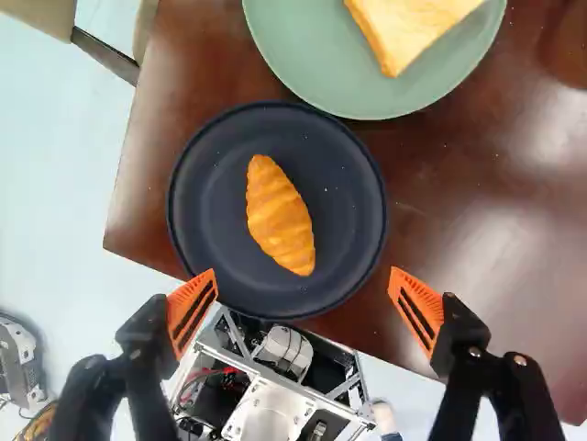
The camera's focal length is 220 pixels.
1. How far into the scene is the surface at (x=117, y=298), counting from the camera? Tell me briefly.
The camera is 110.3 cm from the surface at (x=117, y=298).
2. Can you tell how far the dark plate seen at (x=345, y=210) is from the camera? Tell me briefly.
25.5 cm from the camera.
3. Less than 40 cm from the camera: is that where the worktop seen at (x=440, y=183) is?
yes
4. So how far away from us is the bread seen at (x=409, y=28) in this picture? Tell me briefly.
Looks like 19.4 cm.
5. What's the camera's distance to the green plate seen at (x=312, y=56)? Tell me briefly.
That's 21.5 cm.
